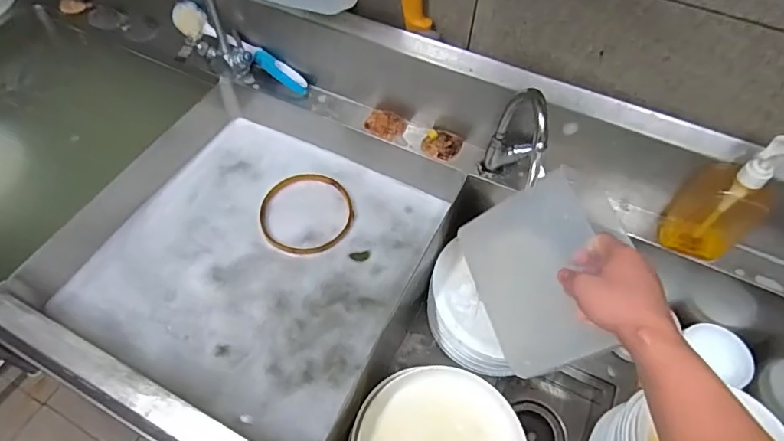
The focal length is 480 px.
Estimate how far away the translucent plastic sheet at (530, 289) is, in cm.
59.2
